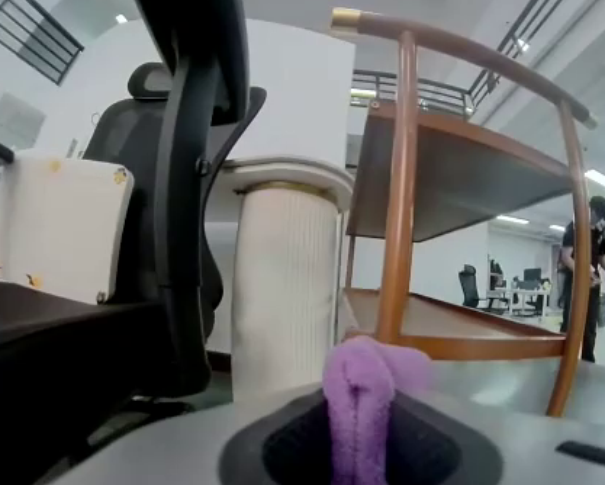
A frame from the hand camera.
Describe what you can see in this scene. This is a low, wide-angle view of a bright indoor space with white walls and railings higher up. A black office chair is on the left, a white ribbed column is in the middle, and a brown-framed cart with shelves is on the right. A purple fuzzy cloth is at the gripper in the foreground, and a person in dark clothes stands at the far right.
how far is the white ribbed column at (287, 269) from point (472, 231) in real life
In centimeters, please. 412.1 cm
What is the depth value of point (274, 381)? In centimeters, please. 45.5 cm
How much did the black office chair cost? The photo can't show what the chair cost, so I can't tell.
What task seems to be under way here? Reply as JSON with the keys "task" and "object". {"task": "holding or moving a cloth with the gripper", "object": "purple fuzzy cloth"}
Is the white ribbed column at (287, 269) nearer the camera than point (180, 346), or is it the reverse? point (180, 346)
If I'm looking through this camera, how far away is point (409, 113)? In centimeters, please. 16.0 cm
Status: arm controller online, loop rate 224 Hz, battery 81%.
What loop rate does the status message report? 224 Hz
